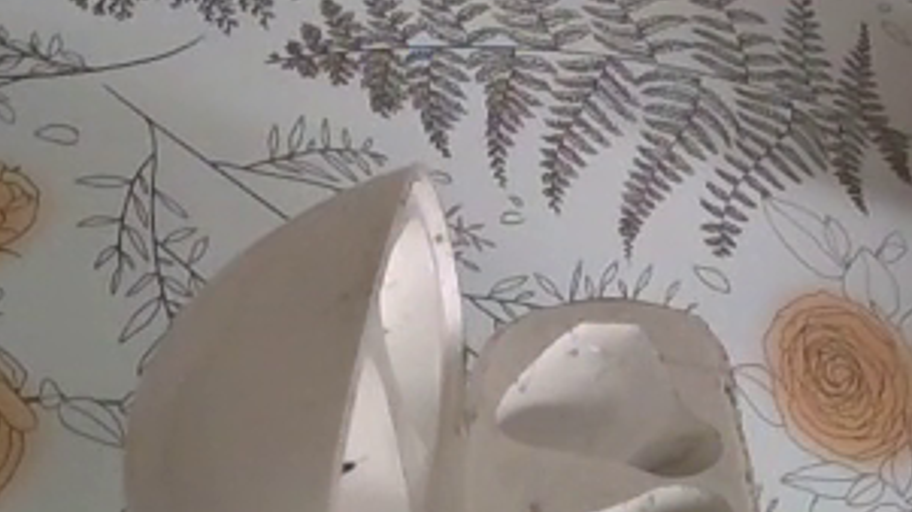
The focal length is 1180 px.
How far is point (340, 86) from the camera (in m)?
0.243
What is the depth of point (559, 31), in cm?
27.3
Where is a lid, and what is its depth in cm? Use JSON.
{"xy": [292, 419], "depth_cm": 6.3}
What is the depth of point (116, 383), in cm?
19.8
